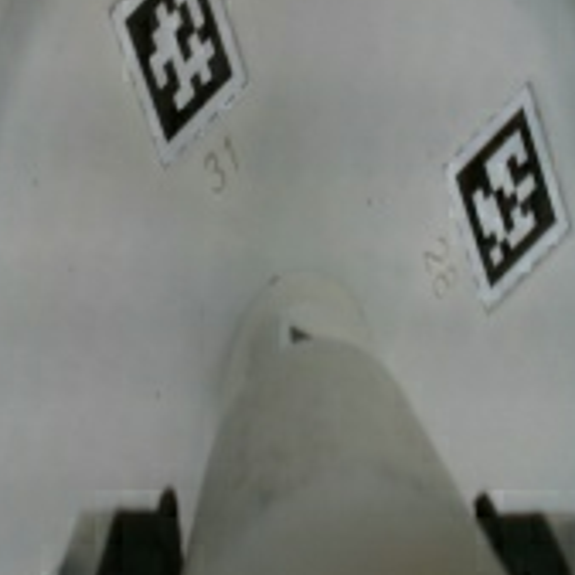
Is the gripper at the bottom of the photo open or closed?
The gripper is open, with its dark fingertips wide apart.
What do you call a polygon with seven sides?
A heptagon
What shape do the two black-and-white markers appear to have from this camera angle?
Diamond-like
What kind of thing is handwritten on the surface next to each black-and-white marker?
Number
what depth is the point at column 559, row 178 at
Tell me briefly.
The estimated depth of the point at column 559, row 178 from the camera is 5.6 inches.
